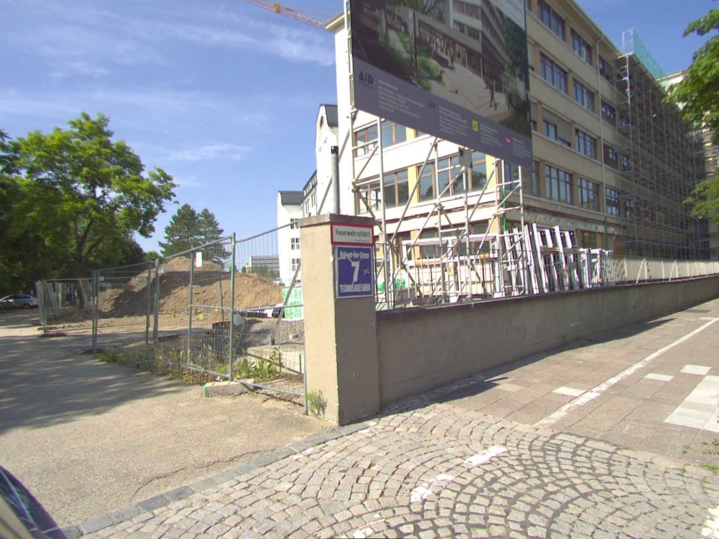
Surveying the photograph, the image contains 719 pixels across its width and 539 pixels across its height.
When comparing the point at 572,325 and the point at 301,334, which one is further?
the point at 301,334

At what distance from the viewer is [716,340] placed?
27.1 feet

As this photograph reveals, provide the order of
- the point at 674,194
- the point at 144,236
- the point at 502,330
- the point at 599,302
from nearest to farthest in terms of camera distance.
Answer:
the point at 502,330, the point at 599,302, the point at 144,236, the point at 674,194

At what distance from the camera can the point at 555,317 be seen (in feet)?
25.8

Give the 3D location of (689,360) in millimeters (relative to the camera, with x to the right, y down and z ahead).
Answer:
(4922, 1313, 6586)

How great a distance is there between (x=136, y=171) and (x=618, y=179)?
3987 cm

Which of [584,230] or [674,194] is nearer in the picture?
[584,230]

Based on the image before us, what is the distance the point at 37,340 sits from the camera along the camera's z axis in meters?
15.1

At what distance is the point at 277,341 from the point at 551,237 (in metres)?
7.29

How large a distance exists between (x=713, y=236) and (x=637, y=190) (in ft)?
80.1

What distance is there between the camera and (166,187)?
27681mm

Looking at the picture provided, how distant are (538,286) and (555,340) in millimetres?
1009

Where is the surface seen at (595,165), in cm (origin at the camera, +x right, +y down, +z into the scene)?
(1947, -832, 3653)

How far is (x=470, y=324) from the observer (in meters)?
5.95

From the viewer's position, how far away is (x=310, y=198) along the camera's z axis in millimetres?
79113

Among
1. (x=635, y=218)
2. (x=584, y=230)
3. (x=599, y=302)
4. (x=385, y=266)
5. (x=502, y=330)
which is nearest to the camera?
(x=385, y=266)

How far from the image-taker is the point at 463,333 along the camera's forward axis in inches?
228

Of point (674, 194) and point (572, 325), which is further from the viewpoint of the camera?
point (674, 194)

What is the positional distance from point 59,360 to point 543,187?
2776cm

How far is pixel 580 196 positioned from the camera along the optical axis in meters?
34.7

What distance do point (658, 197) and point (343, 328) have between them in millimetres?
54112

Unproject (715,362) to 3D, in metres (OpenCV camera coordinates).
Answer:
(5.12, 1.31, 6.35)

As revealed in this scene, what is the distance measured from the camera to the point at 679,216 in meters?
56.0
